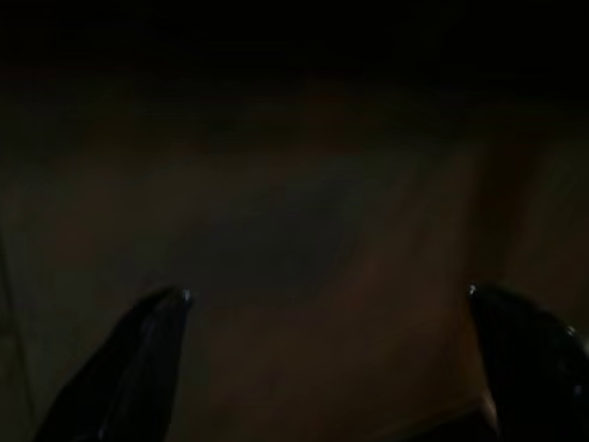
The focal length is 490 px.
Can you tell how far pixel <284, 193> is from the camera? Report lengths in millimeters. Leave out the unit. 307
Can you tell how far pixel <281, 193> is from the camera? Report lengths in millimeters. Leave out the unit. 305
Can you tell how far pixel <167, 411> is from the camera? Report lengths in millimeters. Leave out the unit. 96
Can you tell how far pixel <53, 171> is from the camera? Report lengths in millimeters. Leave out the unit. 222
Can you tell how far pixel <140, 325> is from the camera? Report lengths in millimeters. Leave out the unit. 89
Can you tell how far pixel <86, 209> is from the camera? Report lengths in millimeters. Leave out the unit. 245
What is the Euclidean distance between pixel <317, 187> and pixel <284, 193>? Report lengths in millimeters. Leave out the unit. 25
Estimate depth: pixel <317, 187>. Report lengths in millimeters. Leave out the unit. 318
